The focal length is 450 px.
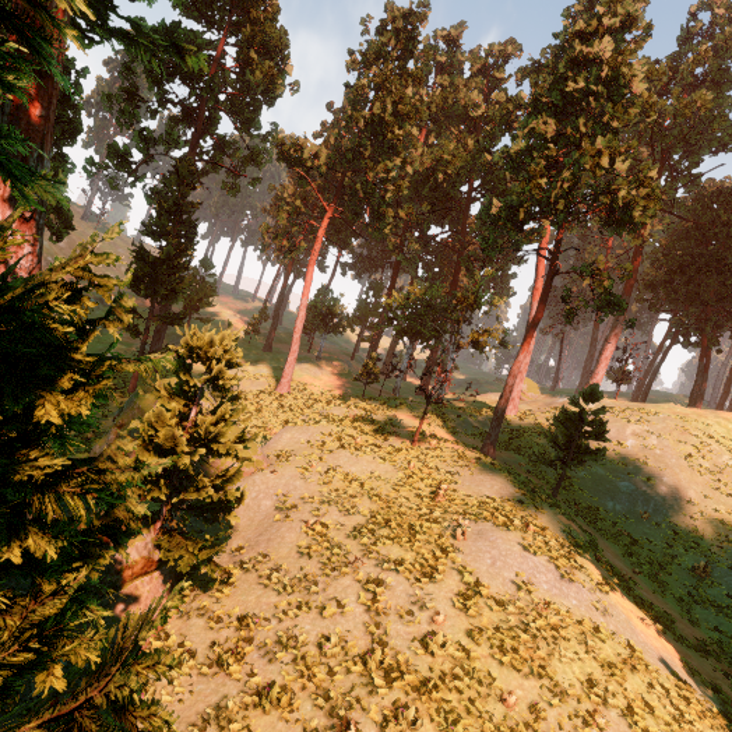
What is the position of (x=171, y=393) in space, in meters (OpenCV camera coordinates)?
(-5.92, 0.84, 13.15)

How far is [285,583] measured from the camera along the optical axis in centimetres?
1342

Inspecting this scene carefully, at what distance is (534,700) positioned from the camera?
11.0 m

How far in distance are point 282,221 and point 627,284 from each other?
34.5 m

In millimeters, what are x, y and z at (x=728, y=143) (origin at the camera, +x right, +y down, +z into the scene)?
(34898, -21497, 45934)

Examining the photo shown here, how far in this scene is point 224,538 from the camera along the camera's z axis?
16.4 metres

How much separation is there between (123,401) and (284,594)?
21.8 meters

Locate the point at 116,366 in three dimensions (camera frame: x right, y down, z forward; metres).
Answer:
(-2.62, 0.01, 4.53)

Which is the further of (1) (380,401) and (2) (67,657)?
(1) (380,401)

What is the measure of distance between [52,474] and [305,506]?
14.2 m

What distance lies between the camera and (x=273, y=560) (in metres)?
14.6

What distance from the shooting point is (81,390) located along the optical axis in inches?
161

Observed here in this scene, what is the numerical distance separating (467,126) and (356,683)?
48695 millimetres

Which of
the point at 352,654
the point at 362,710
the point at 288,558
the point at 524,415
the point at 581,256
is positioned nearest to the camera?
the point at 362,710

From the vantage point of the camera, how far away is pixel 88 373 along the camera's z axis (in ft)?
14.4

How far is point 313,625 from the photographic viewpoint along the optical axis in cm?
1216

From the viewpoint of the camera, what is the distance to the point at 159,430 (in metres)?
11.8

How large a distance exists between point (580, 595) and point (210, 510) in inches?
480

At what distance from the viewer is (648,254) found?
205ft

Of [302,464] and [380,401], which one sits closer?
[302,464]

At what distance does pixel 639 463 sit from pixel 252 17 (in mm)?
40945

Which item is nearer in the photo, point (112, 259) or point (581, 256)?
point (112, 259)

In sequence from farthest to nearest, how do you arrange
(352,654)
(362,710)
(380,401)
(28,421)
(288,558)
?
(380,401), (288,558), (352,654), (362,710), (28,421)
